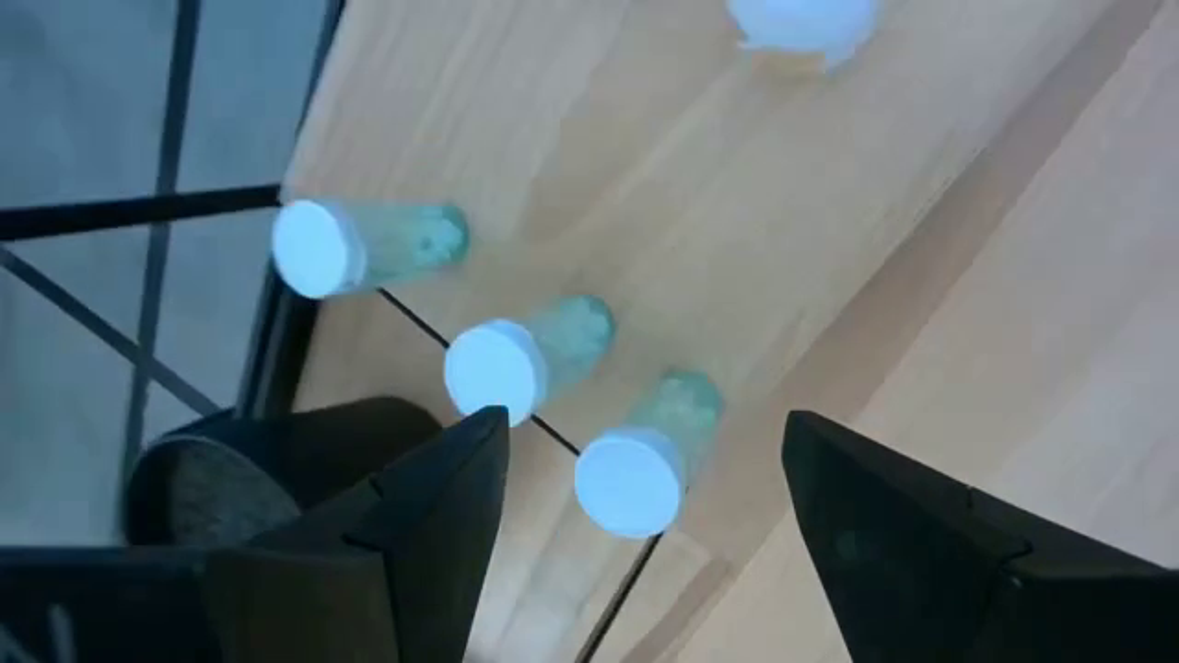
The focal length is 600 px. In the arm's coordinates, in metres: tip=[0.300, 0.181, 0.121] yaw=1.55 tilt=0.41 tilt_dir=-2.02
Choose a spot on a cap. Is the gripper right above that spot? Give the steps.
Cap: at (629, 472)
Where the gripper would land: (726, 353)
Offset right in the picture: about -0.012 m
Offset up in the picture: about -0.017 m
Picture right, in the arm's axes = (cos(yaw), sin(yaw)) = (cos(1.55), sin(1.55)) = (0.021, 1.000)
Picture up, in the arm's axes = (-sin(yaw), cos(yaw)) = (-1.000, 0.021)
Move = offset right * picture right + offset up * picture up = -0.012 * (0.021, 1.000) + (-0.017) * (-1.000, 0.021) = (0.017, -0.012) m
Target = tip + move = (0.300, 0.181) + (0.017, -0.012) = (0.317, 0.169) m
Length of the move = sqrt(0.017^2 + (-0.012)^2) = 0.021 m
Lined up (within 0.02 m)? 0.021 >= 0.02, so no
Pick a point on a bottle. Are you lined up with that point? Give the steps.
Bottle: at (350, 247)
Where the gripper would land: (726, 353)
Offset right in the picture: about -0.089 m
Offset up in the picture: about 0.033 m
Picture right, in the arm's axes = (cos(yaw), sin(yaw)) = (cos(1.55), sin(1.55)) = (0.021, 1.000)
Picture up, in the arm's axes = (-sin(yaw), cos(yaw)) = (-1.000, 0.021)
Move = offset right * picture right + offset up * picture up = -0.089 * (0.021, 1.000) + 0.033 * (-1.000, 0.021) = (-0.035, -0.088) m
Target = tip + move = (0.300, 0.181) + (-0.035, -0.088) = (0.265, 0.093) m
Length of the move = sqrt((-0.035)^2 + (-0.088)^2) = 0.095 m
Lined up (within 0.02 m)? 0.095 >= 0.02, so no
